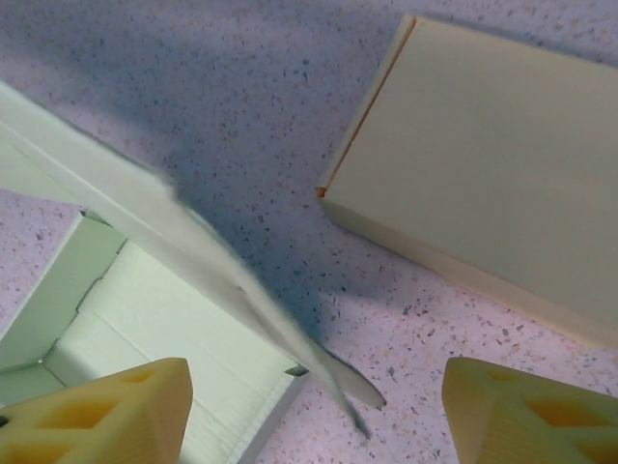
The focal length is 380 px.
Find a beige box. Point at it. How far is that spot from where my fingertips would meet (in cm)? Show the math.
Where the fingertips would meet: pixel (316, 376), depth ≈ 9.3 cm
Beige box: pixel (475, 166), depth ≈ 16.1 cm
Forward = object depth − fingertip depth = 16.1 − 9.3 = 6.8 cm
Right of the fingertips ≈ 6.9 cm
Down from the fingertips ≈ -6.4 cm
Distance = √(forward² + right² + down²) = √(6.8² + 6.9² + (-6.4)²) = 11.6 cm
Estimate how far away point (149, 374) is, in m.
0.080
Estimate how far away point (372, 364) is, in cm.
19.6
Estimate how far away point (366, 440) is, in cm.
18.9
